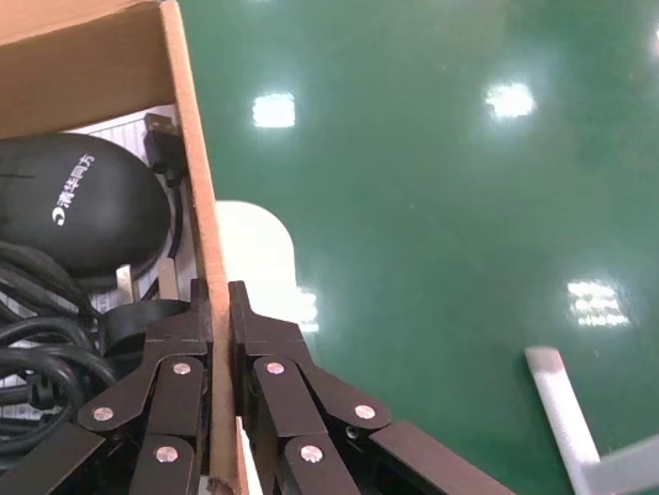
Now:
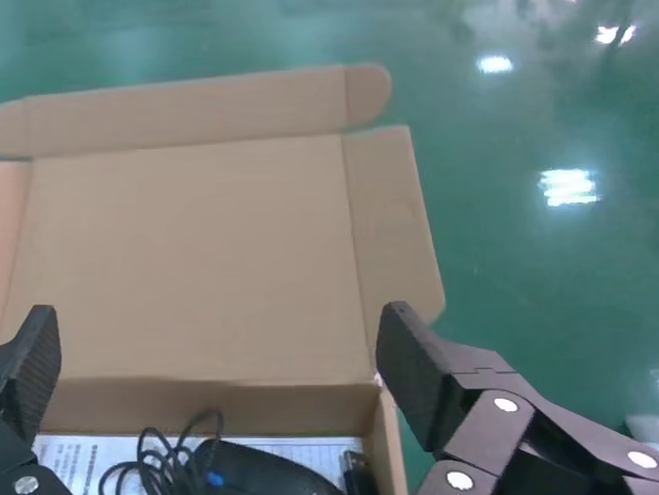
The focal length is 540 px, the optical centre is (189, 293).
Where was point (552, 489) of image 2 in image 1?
on the gripper
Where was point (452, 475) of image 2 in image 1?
on the gripper
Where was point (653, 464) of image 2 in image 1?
on the gripper
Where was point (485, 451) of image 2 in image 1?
on the gripper
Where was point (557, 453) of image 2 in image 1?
on the gripper
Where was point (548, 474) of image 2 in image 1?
on the gripper
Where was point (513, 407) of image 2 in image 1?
on the gripper
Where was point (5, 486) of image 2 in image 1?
on the gripper
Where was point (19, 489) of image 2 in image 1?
on the gripper
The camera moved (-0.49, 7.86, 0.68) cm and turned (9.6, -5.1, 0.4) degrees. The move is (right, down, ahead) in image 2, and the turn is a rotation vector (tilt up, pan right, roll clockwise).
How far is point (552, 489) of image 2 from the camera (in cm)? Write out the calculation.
Same point in image 1: it moves with the camera, so can't triangulate
Depth: about 9.6 cm
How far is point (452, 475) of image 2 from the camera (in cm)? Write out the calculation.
Same point in image 1: it moves with the camera, so can't triangulate
Depth: about 8.3 cm
